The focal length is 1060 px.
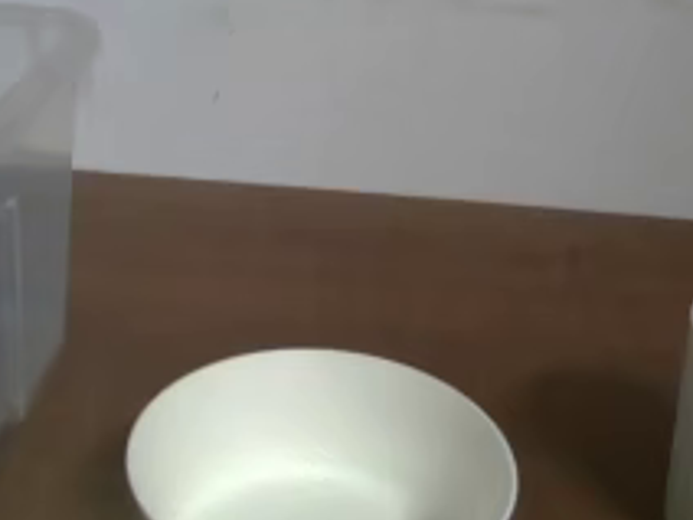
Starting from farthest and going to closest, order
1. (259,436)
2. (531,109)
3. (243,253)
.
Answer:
(531,109) > (243,253) > (259,436)

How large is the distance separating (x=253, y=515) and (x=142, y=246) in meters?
0.217

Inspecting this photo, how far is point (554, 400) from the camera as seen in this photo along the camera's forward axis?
1.476 ft

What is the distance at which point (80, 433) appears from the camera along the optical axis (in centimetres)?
40.0

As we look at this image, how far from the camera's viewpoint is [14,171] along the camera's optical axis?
1.163ft

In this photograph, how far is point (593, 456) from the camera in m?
0.417

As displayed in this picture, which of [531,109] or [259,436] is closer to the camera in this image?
[259,436]

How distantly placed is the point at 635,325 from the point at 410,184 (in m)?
0.166

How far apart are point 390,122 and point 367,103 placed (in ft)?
0.057

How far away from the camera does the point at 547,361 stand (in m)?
0.476

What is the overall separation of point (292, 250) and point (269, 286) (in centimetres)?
4.3

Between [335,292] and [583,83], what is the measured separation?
0.191m

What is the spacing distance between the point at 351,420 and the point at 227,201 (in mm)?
253

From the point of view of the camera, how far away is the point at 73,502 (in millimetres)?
365

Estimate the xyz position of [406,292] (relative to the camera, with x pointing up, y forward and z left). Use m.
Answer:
(-0.016, 0.521, -0.028)

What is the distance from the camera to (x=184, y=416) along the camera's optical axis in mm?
348

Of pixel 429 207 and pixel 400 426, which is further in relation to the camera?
pixel 429 207

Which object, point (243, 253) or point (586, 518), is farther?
point (243, 253)

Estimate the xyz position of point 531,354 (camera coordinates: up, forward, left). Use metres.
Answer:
(-0.043, 0.481, -0.082)

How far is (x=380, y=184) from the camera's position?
0.623 meters

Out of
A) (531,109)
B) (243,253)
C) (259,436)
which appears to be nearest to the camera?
(259,436)

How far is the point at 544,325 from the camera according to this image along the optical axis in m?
0.506

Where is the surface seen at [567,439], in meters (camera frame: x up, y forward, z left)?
(-0.072, 0.427, -0.087)
